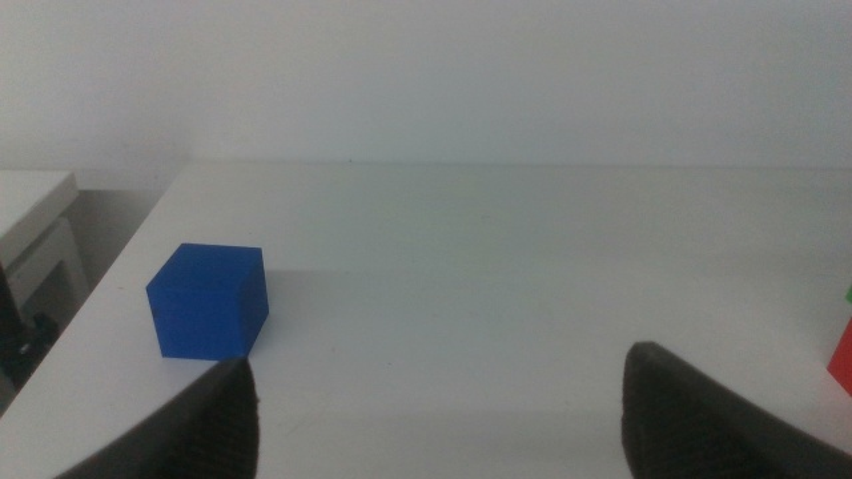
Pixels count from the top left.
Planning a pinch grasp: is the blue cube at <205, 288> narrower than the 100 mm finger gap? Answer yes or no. yes
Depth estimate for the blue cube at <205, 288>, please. about 34.1 cm
